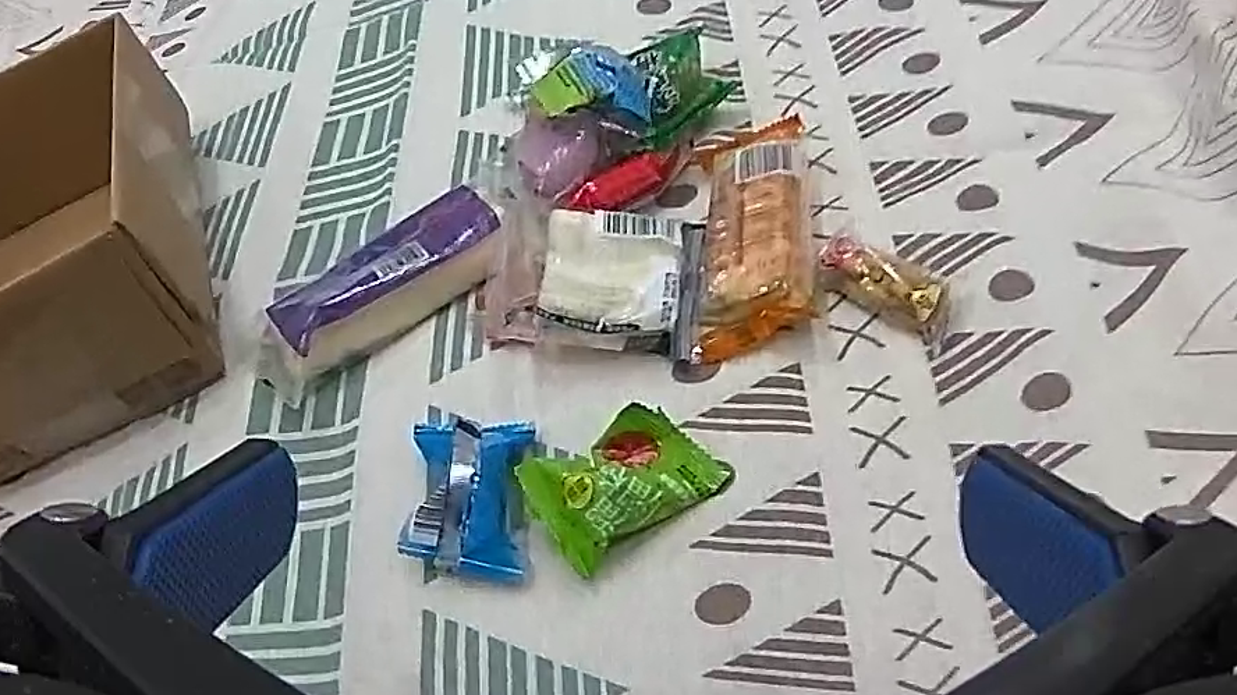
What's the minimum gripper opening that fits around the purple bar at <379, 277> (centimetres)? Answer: Something like 4.2 cm.
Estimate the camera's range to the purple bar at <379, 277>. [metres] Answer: Roughly 0.415 m from the viewpoint.
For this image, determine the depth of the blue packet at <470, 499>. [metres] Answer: About 0.346 m.
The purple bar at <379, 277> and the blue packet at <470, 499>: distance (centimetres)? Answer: roughly 11.0 cm
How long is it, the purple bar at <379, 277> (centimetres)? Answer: My estimate is 11.2 cm.
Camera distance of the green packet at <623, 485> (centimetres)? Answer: Its depth is about 33.7 cm.
